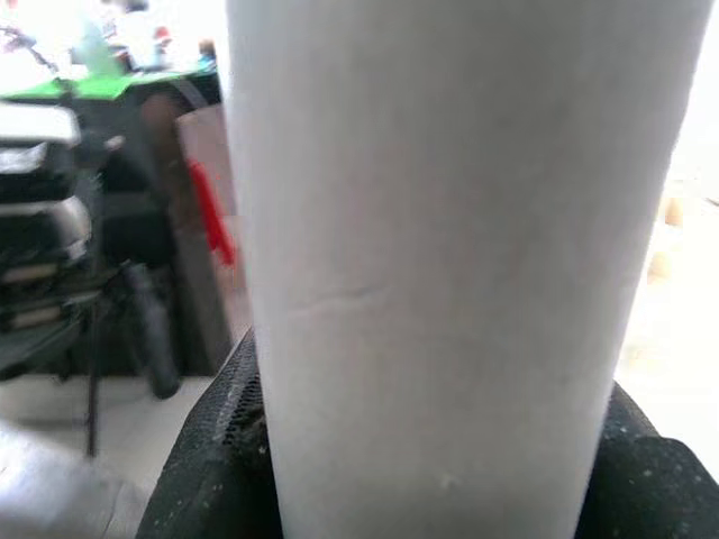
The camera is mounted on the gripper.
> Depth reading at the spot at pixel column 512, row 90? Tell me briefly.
Its depth is about 4.0 centimeters.
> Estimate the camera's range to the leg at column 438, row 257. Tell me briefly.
Approximately 4.6 centimeters.
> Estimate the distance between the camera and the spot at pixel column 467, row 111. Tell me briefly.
I'd estimate 4.1 centimeters.
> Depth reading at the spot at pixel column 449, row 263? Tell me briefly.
4.6 centimeters.
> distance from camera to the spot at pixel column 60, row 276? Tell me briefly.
Approximately 18.8 centimeters.
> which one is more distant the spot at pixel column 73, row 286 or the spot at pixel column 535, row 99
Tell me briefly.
Farther: the spot at pixel column 73, row 286
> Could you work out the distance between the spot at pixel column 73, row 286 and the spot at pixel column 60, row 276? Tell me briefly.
They're about 0.7 centimeters apart.
